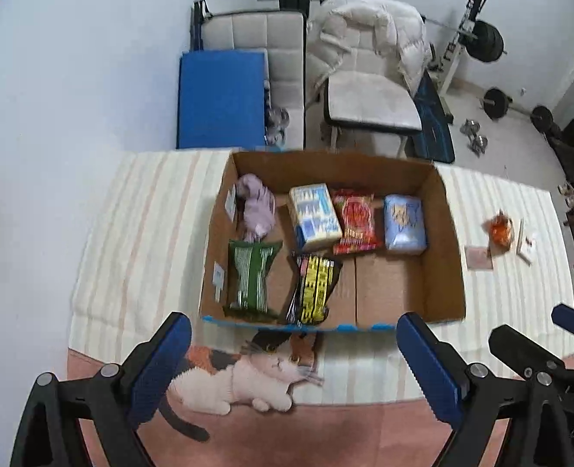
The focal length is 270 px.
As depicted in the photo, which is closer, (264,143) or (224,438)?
(224,438)

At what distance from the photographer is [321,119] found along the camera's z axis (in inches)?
56.71

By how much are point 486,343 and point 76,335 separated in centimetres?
77.3

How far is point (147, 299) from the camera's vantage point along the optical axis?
400mm

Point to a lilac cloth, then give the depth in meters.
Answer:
[256,208], 0.404 meters

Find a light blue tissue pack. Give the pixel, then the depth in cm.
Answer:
[404,223], 41.0 cm

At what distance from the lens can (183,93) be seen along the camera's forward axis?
29.13 inches

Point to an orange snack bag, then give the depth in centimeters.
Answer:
(499, 229), 40.8 centimeters

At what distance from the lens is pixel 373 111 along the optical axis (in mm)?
985

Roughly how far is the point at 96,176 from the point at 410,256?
638 millimetres

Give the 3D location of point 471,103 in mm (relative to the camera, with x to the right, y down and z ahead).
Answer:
(1580, -1136, 1682)

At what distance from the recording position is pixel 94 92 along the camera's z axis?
37.9cm

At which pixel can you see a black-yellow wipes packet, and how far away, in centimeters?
(312,288), 36.8 centimeters

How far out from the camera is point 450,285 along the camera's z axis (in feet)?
1.027

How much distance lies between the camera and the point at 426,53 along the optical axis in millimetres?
921

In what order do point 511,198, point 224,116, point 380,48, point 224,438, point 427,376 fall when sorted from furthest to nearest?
point 380,48
point 224,116
point 511,198
point 224,438
point 427,376

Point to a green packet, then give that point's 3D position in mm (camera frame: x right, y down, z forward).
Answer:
(250, 275), at (-49, 56, 353)

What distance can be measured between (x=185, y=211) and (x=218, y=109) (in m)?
0.481

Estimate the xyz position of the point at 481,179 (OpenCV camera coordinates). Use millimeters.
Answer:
(451, -129, 489)

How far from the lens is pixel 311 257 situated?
1.307 feet

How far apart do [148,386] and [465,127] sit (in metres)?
2.086

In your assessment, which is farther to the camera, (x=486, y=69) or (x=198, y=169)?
(x=486, y=69)

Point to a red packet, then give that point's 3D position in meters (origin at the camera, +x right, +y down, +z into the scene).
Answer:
(356, 221), at (0.109, -0.020, 0.408)
